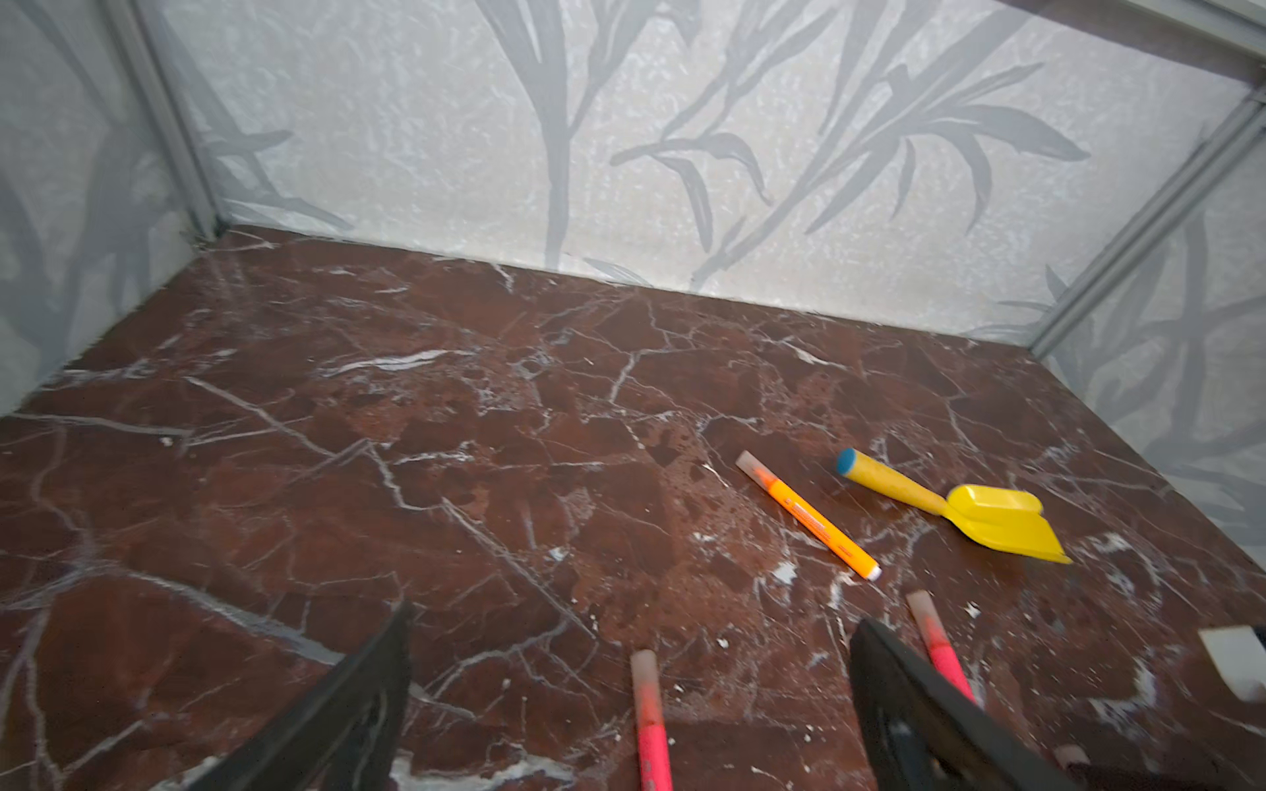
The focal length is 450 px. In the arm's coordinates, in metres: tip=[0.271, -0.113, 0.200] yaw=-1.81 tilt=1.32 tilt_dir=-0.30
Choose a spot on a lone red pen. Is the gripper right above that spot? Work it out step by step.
Lone red pen: at (647, 706)
Where the gripper would land: below the picture
Offset right in the picture ≈ 0.055 m
Offset up in the picture ≈ 0.042 m
Picture right, in the arm's axes = (cos(yaw), sin(yaw)) = (cos(-1.81), sin(-1.81)) = (-0.237, -0.972)
Picture up, in the arm's axes = (-sin(yaw), cos(yaw)) = (0.972, -0.237)
Move = offset right · picture right + offset up · picture up = 0.055 · (-0.237, -0.972) + 0.042 · (0.972, -0.237) = (0.028, -0.063) m
New position = tip + move = (0.271, -0.113) + (0.028, -0.063) = (0.299, -0.176) m
Distance to move = √(0.028² + (-0.063)²) = 0.069 m
Lined up (within 0.02 m)? 0.069 ≥ 0.02, so no
